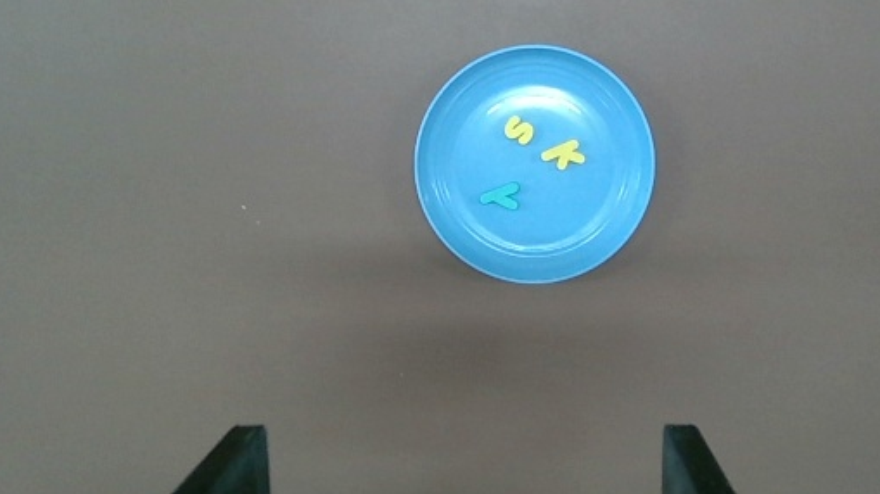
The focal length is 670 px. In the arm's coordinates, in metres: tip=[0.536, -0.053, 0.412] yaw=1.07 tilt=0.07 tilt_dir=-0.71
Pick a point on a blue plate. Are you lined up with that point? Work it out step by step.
Blue plate: pixel (533, 163)
Where the gripper would land: (505, 185)
Offset right in the picture: about 0.023 m
Offset up in the picture: about 0.018 m
Picture right, in the arm's axes = (cos(yaw), sin(yaw)) = (cos(1.07), sin(1.07)) = (0.480, 0.877)
Picture up, in the arm's axes = (-sin(yaw), cos(yaw)) = (-0.877, 0.480)
Move = offset right * picture right + offset up * picture up = 0.023 * (0.480, 0.877) + 0.018 * (-0.877, 0.480) = (-0.005, 0.029) m
New position = tip + move = (0.536, -0.053) + (-0.005, 0.029) = (0.531, -0.024) m
Length of the move = sqrt((-0.005)^2 + 0.029^2) = 0.029 m
Lined up (within 0.02 m)? 0.029 >= 0.02, so no
